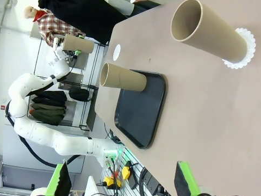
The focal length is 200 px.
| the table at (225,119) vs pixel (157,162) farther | Pixel (157,162). |
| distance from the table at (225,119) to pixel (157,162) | 27.3 cm. |
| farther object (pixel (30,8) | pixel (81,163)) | Pixel (81,163). |
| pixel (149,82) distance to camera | 70.7 cm. |
